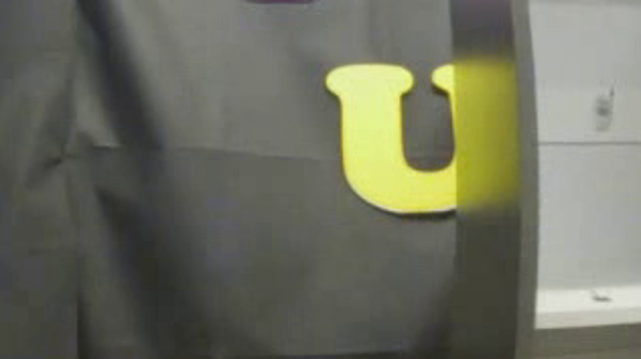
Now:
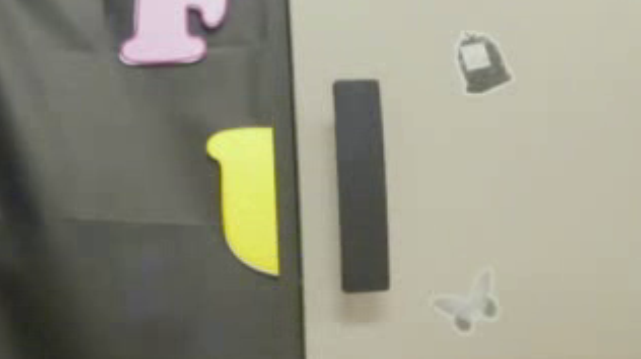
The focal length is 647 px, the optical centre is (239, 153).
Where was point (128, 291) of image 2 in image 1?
[251, 225]
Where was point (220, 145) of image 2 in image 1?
[339, 80]
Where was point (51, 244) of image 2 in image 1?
[171, 177]
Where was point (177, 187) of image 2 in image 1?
[298, 121]
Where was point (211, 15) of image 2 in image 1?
out of view
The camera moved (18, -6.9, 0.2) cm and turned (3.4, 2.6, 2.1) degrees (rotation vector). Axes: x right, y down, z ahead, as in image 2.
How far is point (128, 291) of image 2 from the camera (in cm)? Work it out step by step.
In image 1: (251, 225)
Lens distortion: too large to triangulate
Depth ~ 116.8 cm
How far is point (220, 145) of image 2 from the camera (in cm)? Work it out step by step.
In image 1: (339, 80)
Lens distortion: too large to triangulate
Depth ~ 127.9 cm
